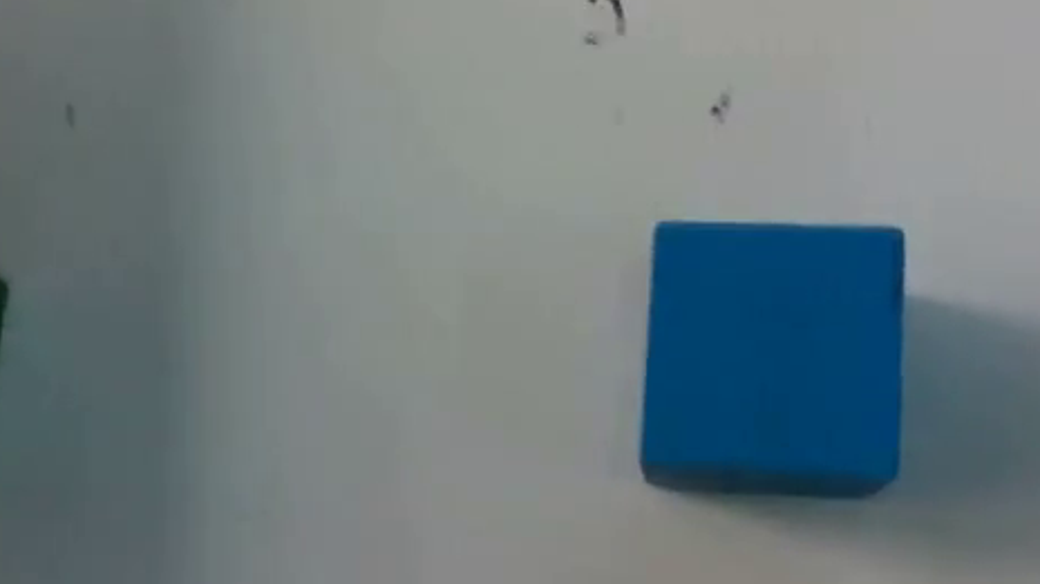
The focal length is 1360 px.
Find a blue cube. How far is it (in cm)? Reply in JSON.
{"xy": [777, 318], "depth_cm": 26.6}
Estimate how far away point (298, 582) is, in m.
0.328
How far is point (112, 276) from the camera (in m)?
0.355
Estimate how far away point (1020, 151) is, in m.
0.312
